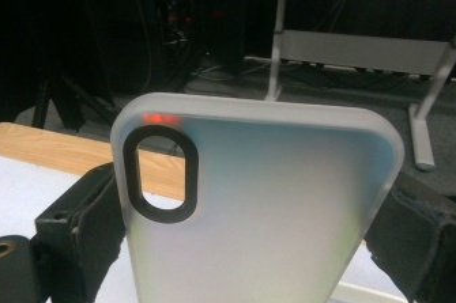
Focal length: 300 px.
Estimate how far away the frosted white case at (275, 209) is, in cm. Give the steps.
True span ≈ 6.7 cm
Edges: (121, 209), (377, 209)
Span in the image = 377 − 121 = 256 px
Distance from the camera = focal length × true span / span in the image = 300 × 6.7 / 256 = 7.9 cm
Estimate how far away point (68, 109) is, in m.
1.51
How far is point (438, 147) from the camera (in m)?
1.36
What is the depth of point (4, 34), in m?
1.22
